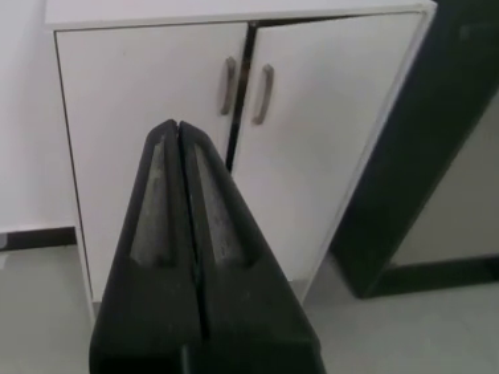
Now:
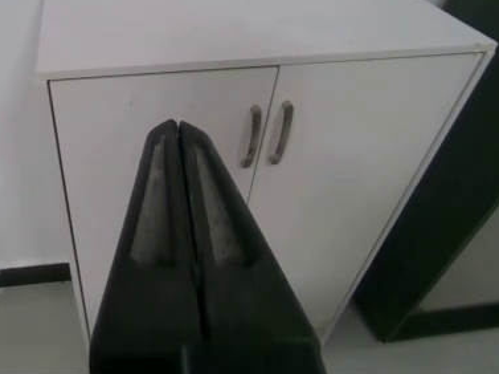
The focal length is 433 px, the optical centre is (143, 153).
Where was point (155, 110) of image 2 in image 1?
[147, 63]
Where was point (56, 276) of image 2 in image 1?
[61, 240]
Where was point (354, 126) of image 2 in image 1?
[319, 80]
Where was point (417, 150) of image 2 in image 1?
[377, 104]
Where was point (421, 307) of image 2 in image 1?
[394, 262]
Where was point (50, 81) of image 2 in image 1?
[57, 32]
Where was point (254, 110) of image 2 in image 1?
[229, 63]
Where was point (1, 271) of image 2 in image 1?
[9, 234]
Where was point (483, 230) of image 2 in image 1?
[444, 183]
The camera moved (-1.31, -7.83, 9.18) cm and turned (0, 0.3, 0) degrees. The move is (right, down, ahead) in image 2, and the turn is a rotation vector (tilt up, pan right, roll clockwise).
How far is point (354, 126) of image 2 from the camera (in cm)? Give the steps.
Same point in image 1: (319, 80)
Lens distortion: small
With the camera's turn undone = (319, 80) rotated by (0, -0.3, 0) degrees = (316, 80)
Parallax in y = 80 − 126 = -46 px
Pixels from centre = 80 − 153 = -73 px
Depth = (focal length × move down − pixels from centre × move ahead) ÷ parallax = (433 × (-7.83) − (-73) × 9.18) ÷ (-46) = (-3390.39 − (-670.14)) ÷ (-46) = -2720.25 ÷ (-46) = 59.1 cm
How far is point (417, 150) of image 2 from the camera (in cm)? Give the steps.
Same point in image 1: (377, 104)
Lens distortion: small
With the camera's turn undone = (377, 104) rotated by (0, -0.3, 0) degrees = (374, 104)
Parallax in y = 104 − 150 = -46 px
Pixels from centre = 104 − 153 = -49 px
Depth = (focal length × move down − pixels from centre × move ahead) ÷ parallax = (433 × (-7.83) − (-49) × 9.18) ÷ (-46) = (-3390.39 − (-449.82)) ÷ (-46) = -2940.57 ÷ (-46) = 63.9 cm
